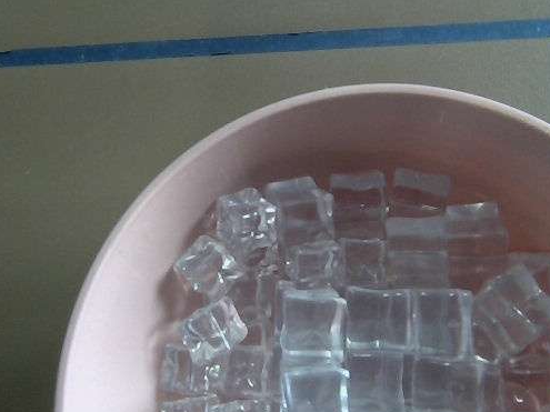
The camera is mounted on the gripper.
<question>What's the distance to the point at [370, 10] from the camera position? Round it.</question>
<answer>Roughly 27 centimetres</answer>
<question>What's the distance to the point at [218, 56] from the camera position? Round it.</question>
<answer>Roughly 28 centimetres</answer>
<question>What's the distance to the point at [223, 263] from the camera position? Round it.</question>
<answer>Roughly 21 centimetres</answer>
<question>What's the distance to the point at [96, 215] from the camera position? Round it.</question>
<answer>Roughly 27 centimetres</answer>
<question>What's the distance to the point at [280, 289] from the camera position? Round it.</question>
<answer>Roughly 21 centimetres</answer>
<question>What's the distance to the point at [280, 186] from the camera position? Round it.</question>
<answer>Roughly 21 centimetres</answer>
